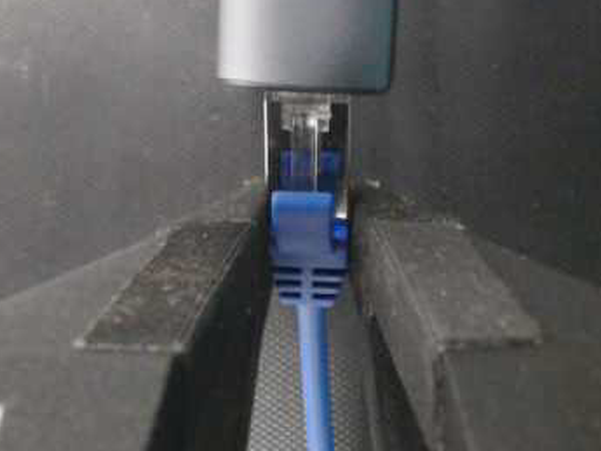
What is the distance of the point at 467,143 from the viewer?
0.662 ft

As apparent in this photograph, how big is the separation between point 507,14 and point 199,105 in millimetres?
58

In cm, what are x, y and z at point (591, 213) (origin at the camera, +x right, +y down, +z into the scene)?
(5.1, -0.2, 19.9)

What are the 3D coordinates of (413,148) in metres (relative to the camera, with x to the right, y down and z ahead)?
(0.020, -0.014, 0.203)

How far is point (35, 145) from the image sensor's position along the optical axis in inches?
8.33

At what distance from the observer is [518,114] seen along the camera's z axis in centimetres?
20.1

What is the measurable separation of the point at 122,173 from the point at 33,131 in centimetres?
1.9

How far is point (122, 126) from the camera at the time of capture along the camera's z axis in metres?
0.210

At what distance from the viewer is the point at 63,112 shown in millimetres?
211

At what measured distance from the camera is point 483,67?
201 millimetres

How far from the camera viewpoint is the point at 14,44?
0.212m

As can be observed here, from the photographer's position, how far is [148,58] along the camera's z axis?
210 mm

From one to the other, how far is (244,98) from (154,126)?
1.8 cm

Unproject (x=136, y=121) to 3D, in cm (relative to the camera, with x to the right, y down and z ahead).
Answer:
(-3.0, -1.9, 21.0)

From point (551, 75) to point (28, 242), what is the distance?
0.329ft

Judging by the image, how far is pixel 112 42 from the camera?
21.0 centimetres
